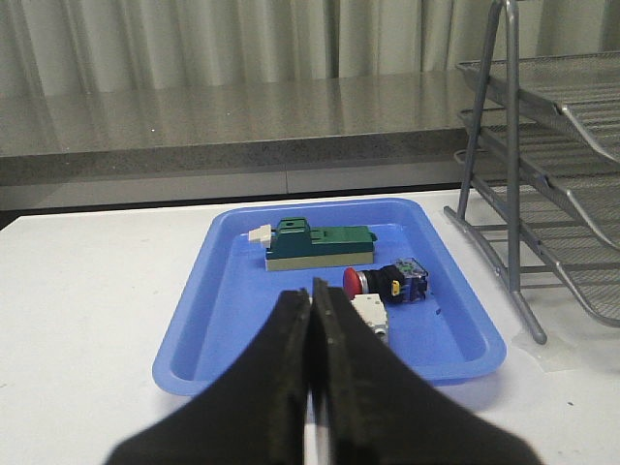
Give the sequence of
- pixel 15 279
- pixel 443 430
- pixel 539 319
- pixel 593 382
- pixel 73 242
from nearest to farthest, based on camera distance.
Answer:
pixel 443 430
pixel 593 382
pixel 539 319
pixel 15 279
pixel 73 242

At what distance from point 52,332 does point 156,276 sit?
0.116m

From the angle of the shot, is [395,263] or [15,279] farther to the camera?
[15,279]

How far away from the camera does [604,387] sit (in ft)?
1.140

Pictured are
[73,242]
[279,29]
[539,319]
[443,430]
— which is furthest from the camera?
[279,29]

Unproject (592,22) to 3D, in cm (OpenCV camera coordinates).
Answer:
(70.8, -47.4, 120.3)

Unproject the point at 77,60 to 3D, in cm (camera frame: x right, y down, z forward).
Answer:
(-58.4, -37.6, 119.8)

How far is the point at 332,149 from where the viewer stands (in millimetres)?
689

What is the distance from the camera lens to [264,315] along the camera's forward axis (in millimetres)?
452

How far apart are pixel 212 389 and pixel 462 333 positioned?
353mm

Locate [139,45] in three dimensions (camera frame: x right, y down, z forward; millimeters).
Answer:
(-412, -398, 1148)

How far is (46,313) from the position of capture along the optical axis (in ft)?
1.575

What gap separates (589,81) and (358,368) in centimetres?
64.5

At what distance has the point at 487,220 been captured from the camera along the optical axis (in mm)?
602

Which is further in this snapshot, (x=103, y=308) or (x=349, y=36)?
(x=349, y=36)

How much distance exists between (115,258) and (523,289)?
460mm

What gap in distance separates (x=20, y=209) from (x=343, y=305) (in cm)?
76.5

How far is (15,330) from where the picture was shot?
17.93 inches

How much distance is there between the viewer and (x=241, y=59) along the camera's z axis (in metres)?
1.130

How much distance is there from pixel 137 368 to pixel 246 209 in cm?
26.3

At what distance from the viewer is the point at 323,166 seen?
2.305 feet

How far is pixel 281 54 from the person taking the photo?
111.1 centimetres
